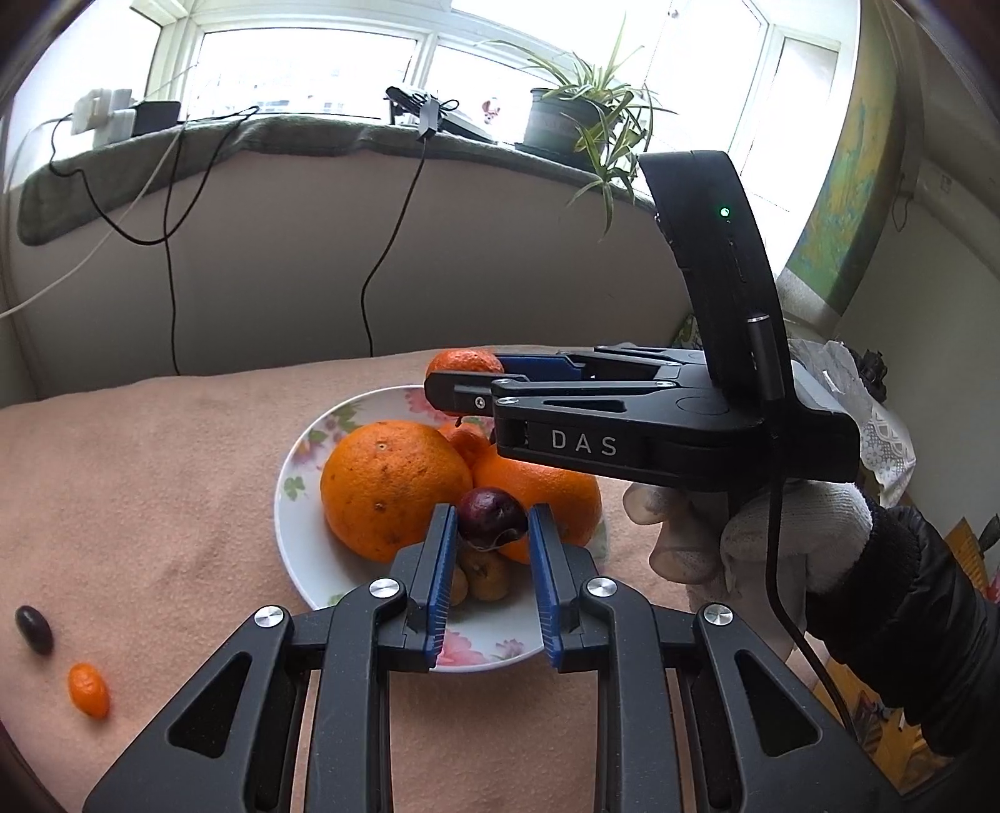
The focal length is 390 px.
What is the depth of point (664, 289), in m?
0.668
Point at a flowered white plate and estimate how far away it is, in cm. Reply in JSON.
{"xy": [294, 501], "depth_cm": 16.7}
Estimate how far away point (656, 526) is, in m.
0.252
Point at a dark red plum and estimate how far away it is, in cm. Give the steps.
Location: (491, 515)
Edge pixels: (490, 487), (495, 550)
Size in pixels = √((495 - 490)² + (550 - 487)²) = 63 px
Physical size ≈ 2.1 cm
Depth = focal length · physical size / size in pixels = 390 · 2.1 / 63 = 13.0 cm
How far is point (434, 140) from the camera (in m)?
0.323
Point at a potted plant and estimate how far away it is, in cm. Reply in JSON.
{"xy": [557, 119], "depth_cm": 41.3}
